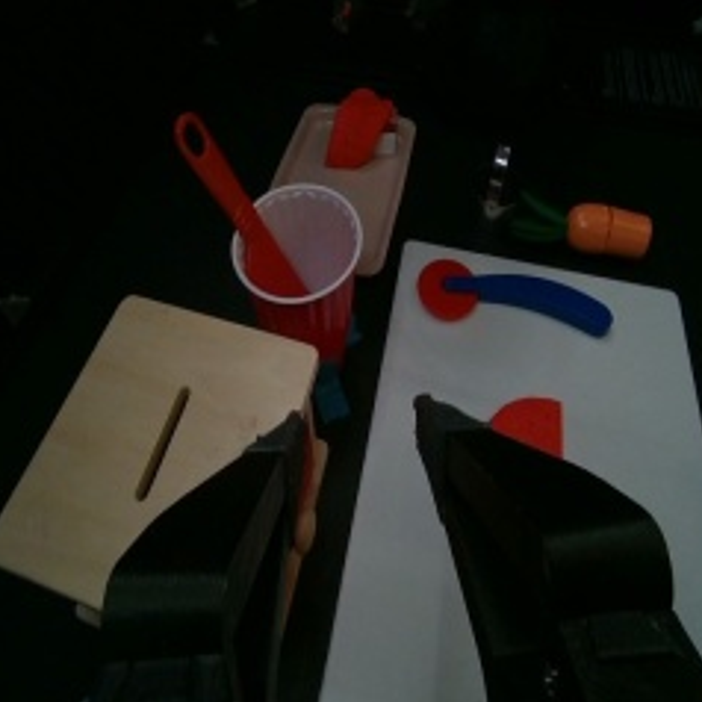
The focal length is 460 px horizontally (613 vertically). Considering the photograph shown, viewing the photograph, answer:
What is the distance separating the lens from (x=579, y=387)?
388 mm

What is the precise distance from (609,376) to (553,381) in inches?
1.93

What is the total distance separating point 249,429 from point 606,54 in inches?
24.74

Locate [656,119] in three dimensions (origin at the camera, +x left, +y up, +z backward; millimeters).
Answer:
(-367, 209, -549)

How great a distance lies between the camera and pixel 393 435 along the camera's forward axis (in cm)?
37.8

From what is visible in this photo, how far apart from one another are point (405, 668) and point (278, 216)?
0.27m

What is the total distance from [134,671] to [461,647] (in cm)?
28.5

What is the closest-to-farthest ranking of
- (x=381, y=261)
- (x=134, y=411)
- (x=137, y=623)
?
(x=137, y=623) → (x=134, y=411) → (x=381, y=261)

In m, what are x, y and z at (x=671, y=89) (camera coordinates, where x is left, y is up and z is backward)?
(-0.404, 0.247, -0.576)

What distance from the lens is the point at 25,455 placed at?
388 mm

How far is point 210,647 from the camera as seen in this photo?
69mm

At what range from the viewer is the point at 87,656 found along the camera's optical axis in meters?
0.32

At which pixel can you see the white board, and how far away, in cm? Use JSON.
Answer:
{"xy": [617, 414], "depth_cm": 37.6}

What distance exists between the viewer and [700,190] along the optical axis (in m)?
0.49

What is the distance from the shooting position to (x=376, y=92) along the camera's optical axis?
1.953ft

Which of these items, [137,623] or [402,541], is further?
[402,541]

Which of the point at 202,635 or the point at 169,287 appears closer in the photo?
the point at 202,635

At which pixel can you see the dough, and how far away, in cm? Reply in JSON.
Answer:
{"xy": [526, 423], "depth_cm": 37.5}

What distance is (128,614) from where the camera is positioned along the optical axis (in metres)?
0.07
